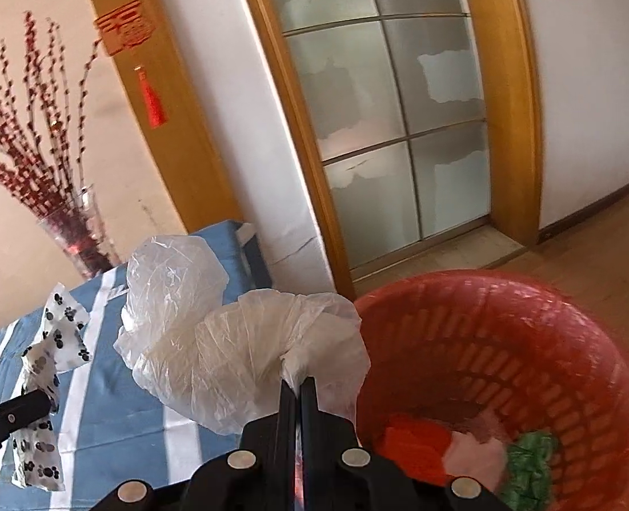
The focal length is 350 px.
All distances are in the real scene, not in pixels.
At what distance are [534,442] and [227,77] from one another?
3.129 ft

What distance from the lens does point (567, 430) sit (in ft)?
0.810

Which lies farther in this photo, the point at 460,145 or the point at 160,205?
the point at 460,145

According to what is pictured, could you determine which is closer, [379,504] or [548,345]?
[379,504]

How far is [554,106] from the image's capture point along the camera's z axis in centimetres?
116.8

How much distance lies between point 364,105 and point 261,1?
0.622 meters

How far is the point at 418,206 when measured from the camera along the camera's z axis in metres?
1.544

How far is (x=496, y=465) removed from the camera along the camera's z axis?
0.275 m

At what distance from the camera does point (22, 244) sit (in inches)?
30.80

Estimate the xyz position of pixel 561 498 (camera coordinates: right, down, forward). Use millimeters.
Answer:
(228, 204, 198)

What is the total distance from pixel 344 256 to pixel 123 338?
1028mm

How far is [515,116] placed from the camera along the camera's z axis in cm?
123.1

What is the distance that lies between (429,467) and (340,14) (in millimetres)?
1339

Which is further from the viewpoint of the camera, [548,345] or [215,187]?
[215,187]

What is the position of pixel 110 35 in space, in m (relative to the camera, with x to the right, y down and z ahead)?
(-0.241, -0.283, 0.318)

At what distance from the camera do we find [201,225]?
3.103ft

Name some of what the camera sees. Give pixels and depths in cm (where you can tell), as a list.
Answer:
- red basket (498, 363): 33.6 cm
- clear plastic bag (207, 352)

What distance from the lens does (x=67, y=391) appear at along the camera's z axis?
30.0 centimetres
